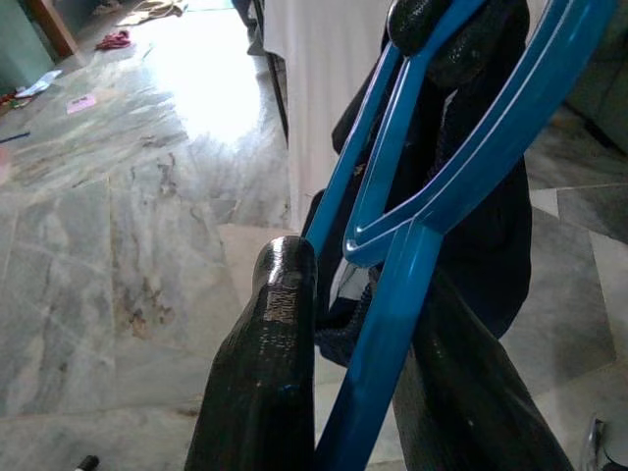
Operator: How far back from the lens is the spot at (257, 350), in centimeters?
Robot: Around 6.0 cm.
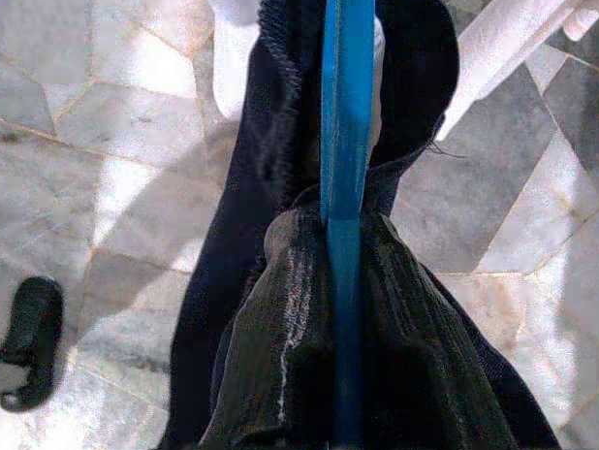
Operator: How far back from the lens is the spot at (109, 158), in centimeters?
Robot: Around 65.5 cm.
